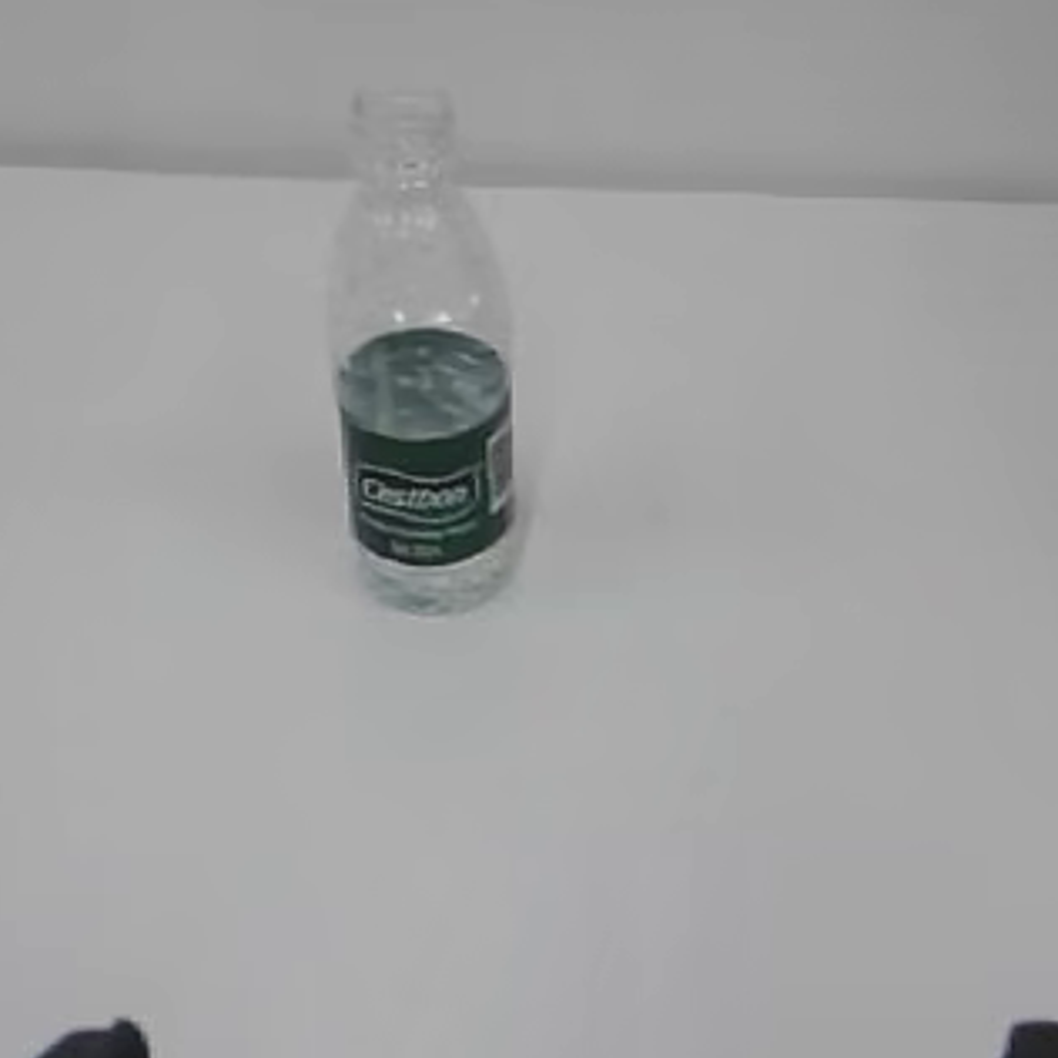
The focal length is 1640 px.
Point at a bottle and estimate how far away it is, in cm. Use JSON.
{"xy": [420, 333], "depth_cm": 50.1}
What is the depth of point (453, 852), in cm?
50.5
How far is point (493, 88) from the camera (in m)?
0.769
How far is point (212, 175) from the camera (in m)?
0.782
